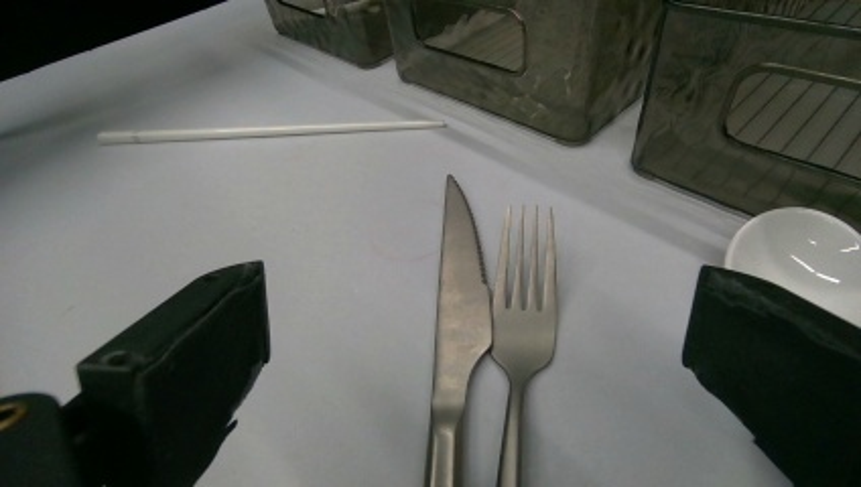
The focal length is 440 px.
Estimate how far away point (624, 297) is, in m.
0.16
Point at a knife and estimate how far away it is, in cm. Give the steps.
Pixel: (464, 319)
Opposite edges: (437, 330), (490, 334)
Apparent span = √((490 - 437)² + (334 - 330)²) = 53 px
Physical span ≈ 1.9 cm
Distance from the camera = focal length · physical span / apparent span = 440 · 1.9 / 53 = 15.8 cm
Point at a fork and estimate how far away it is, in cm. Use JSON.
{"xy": [524, 319], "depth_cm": 16.2}
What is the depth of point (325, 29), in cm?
33.3
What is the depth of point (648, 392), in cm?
13.8
